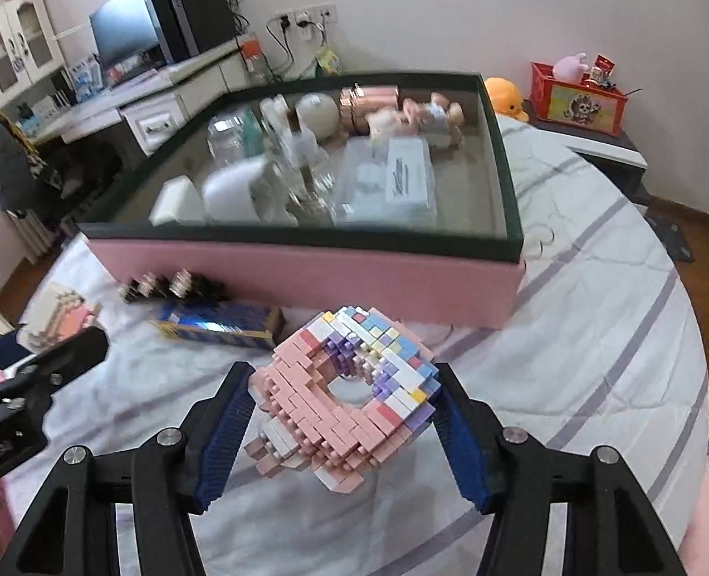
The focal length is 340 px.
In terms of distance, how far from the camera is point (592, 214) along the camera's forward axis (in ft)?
0.655

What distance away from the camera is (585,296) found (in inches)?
6.38

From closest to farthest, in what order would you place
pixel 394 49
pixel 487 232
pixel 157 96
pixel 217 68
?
pixel 487 232
pixel 157 96
pixel 217 68
pixel 394 49

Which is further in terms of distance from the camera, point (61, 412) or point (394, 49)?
point (394, 49)

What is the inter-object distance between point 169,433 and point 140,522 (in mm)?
29

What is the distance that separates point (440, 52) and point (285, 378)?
132.8 centimetres

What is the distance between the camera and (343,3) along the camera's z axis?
94.6 centimetres

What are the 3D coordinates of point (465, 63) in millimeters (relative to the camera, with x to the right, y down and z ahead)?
(424, -827, 1029)

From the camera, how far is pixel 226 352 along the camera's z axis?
0.176 m

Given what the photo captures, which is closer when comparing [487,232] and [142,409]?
[142,409]

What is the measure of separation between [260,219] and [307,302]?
0.203ft

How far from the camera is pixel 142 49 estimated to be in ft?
3.389

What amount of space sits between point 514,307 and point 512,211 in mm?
55

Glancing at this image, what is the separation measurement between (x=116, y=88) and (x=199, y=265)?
1.619 meters

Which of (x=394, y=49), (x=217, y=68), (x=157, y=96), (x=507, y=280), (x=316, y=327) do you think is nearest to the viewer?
(x=316, y=327)

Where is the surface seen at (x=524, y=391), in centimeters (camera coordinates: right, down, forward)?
(7.8, 4.7, 13.8)

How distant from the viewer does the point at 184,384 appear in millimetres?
165

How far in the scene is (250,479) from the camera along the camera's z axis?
130 mm

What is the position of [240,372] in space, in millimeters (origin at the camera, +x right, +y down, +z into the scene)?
(-36, 27, 102)

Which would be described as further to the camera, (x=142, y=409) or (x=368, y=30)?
(x=368, y=30)

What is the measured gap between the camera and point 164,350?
18.0 cm

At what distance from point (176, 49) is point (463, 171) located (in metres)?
1.219

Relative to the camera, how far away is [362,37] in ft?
3.437
